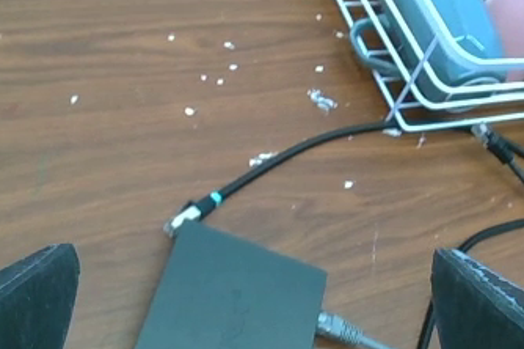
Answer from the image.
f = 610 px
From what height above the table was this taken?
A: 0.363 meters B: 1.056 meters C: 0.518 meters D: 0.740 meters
A: 0.363 meters
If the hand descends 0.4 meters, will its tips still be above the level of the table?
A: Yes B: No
B: No
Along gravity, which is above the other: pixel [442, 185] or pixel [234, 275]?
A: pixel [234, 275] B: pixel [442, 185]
A: pixel [234, 275]
